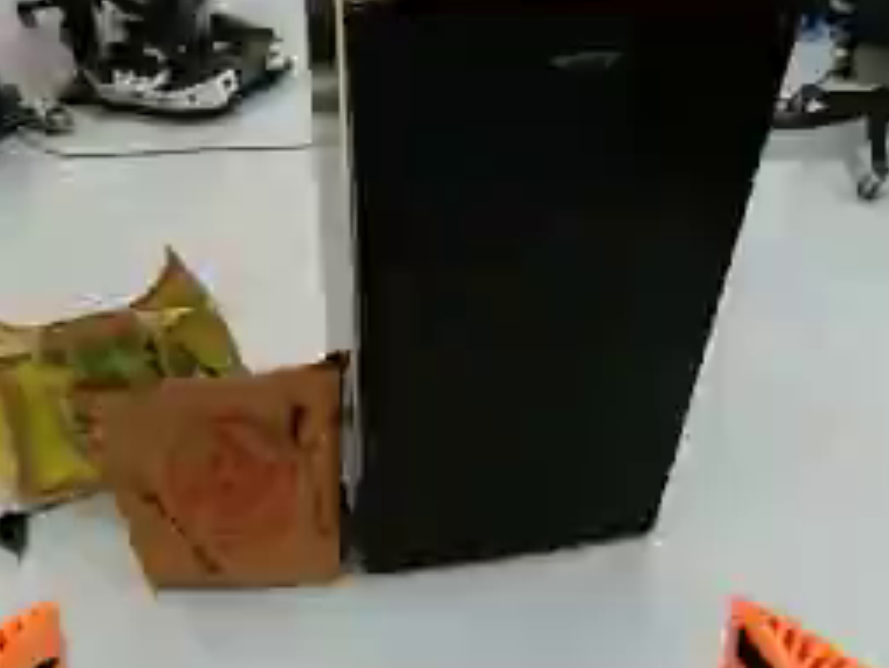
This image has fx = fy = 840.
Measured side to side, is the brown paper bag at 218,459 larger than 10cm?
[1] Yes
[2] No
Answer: 1
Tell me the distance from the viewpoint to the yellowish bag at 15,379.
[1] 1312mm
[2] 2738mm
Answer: 1
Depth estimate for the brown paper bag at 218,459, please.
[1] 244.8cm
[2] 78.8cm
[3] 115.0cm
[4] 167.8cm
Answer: 3
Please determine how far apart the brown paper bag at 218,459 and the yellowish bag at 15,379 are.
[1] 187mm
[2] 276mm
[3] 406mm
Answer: 3
